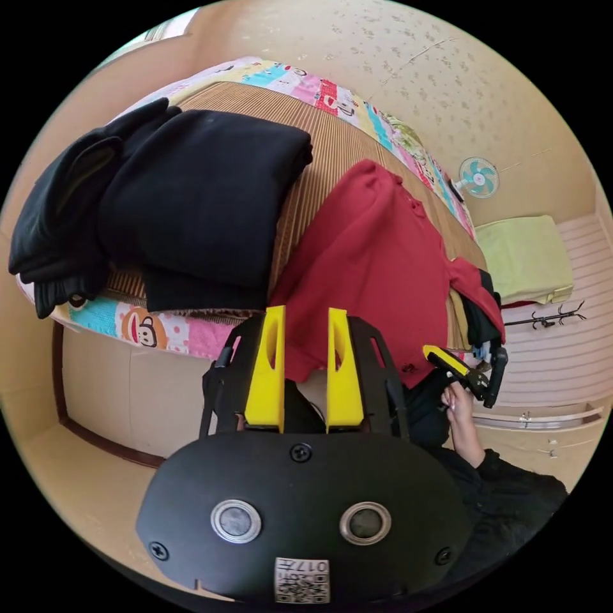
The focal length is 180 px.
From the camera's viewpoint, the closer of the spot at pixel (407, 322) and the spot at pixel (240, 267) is the spot at pixel (240, 267).
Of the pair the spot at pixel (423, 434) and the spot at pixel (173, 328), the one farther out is the spot at pixel (423, 434).
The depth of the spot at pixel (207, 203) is 5.0 inches.
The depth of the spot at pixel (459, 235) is 30.8 inches.
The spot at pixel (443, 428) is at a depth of 17.2 inches.
